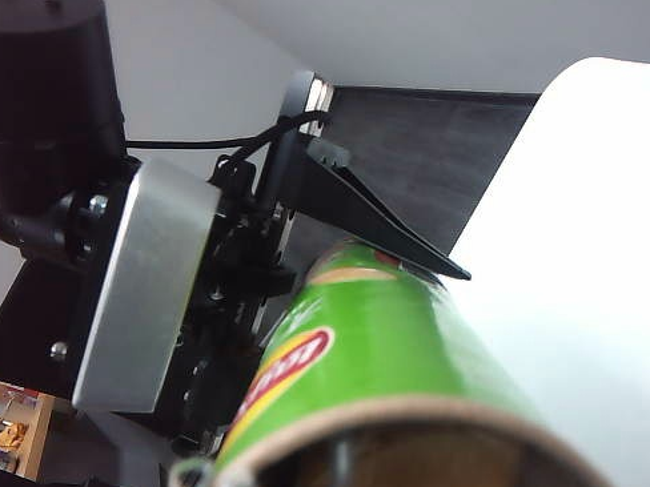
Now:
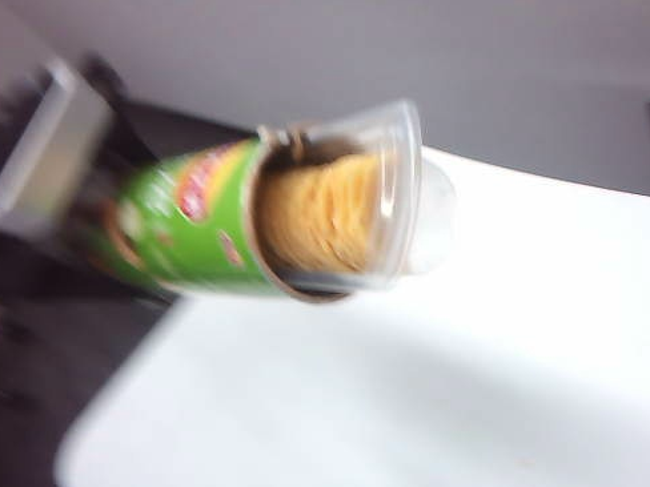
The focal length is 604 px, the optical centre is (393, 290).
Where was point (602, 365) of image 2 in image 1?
out of view
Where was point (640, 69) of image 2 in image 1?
out of view
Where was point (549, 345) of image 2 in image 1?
out of view
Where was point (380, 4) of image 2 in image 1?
out of view
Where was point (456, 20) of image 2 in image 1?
out of view
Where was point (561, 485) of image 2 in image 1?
out of view
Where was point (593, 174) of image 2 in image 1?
out of view
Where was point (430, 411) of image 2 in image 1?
out of view
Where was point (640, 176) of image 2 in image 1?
out of view
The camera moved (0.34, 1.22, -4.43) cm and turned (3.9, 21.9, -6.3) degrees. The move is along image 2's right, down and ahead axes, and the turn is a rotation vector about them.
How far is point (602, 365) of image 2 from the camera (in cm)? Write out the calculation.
In image 1: out of view, so can't triangulate
Estimated depth: about 38.8 cm
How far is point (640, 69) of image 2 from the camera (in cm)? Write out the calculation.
In image 1: out of view, so can't triangulate
Estimated depth: about 84.7 cm
